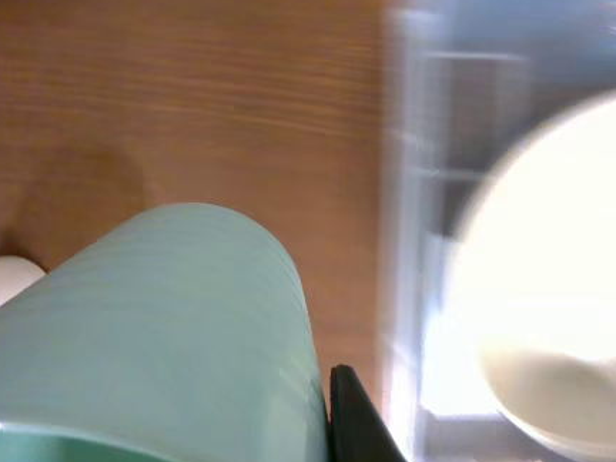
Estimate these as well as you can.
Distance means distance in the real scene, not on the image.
The distance from the spot at pixel (428,0) to the spot at pixel (481,3) is 3 cm.
As the crow flies, the spot at pixel (428,30) to the spot at pixel (552,439) is 25 cm.
distance from the spot at pixel (573,206) to the spot at pixel (364,254) is roughly 13 cm
Relative to the camera, the spot at pixel (481,3) sits at a depth of 27 cm.
The depth of the spot at pixel (428,0) is 27 cm.
